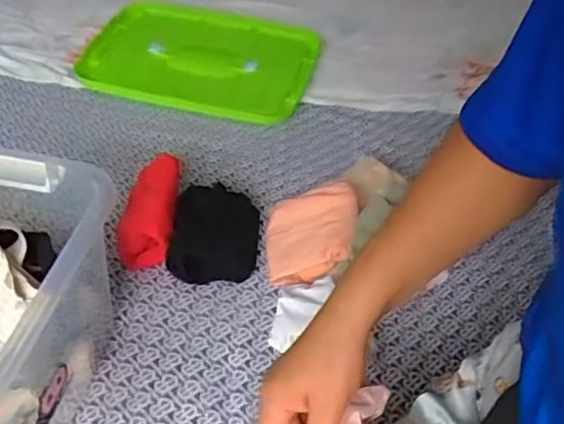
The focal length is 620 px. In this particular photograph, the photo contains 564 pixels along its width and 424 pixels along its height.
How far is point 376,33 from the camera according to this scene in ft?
3.632

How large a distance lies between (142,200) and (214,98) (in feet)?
0.973

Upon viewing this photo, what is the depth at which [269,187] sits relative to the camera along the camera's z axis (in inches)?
31.23

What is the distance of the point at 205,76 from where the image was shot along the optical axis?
95.9 centimetres

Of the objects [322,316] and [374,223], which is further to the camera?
[374,223]

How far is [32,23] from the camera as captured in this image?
1.041m

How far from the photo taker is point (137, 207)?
0.671 metres

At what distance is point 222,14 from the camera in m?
1.048

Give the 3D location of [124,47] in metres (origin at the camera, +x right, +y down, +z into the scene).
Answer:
(-0.240, -0.251, 0.971)

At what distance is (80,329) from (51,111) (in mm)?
391

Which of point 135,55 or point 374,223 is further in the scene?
point 135,55

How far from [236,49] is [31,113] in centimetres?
31.9

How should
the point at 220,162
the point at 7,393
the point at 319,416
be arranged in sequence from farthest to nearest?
the point at 220,162
the point at 7,393
the point at 319,416

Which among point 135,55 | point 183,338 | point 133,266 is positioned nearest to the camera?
point 183,338

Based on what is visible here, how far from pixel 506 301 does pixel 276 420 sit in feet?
1.170

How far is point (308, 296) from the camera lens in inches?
24.98

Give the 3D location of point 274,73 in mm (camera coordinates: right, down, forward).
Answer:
(-11, -214, 963)

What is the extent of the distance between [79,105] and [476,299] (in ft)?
1.983

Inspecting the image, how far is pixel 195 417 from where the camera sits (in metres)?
0.557

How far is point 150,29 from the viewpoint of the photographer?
1.019 m

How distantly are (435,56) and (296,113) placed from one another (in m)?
0.295

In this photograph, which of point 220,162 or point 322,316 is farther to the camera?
point 220,162

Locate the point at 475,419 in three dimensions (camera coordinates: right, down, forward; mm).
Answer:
(136, 147, 422)
